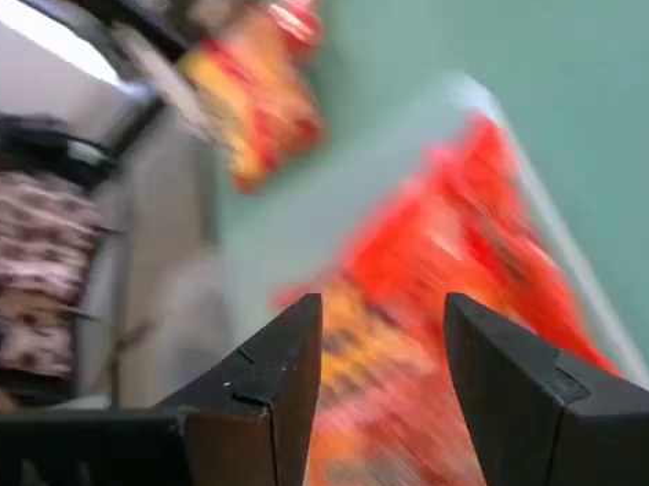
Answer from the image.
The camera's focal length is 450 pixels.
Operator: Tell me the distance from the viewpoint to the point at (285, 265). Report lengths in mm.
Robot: 359 mm
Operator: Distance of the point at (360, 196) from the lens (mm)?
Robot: 335 mm
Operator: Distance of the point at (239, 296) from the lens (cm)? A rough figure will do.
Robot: 38 cm
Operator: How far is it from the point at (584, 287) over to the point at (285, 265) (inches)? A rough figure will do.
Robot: 9 in
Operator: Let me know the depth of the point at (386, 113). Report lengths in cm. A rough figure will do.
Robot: 35 cm
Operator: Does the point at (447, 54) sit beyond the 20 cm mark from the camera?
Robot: yep
